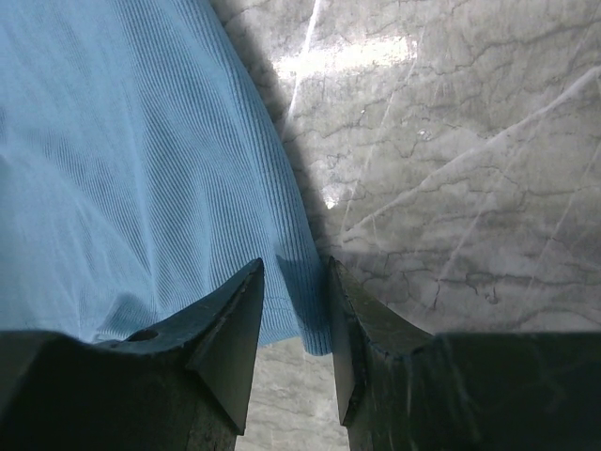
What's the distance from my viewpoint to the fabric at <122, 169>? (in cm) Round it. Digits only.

19

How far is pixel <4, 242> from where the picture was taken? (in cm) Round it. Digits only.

28

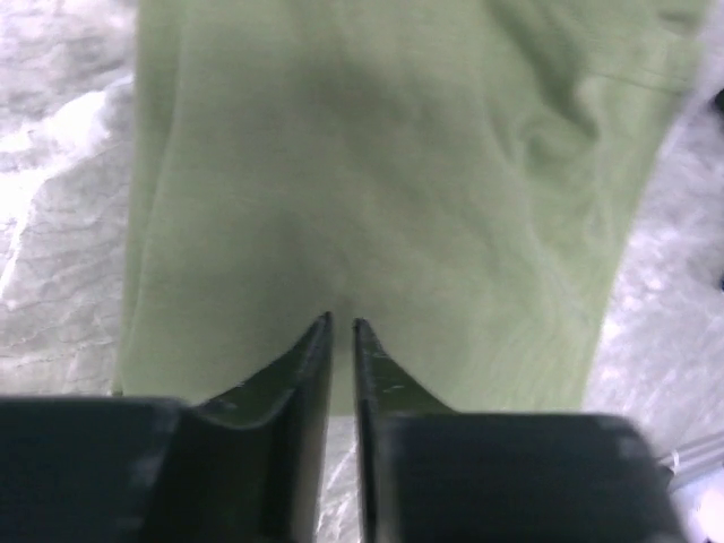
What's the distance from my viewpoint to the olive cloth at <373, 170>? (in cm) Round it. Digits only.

17

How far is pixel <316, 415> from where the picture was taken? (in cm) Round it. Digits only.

11

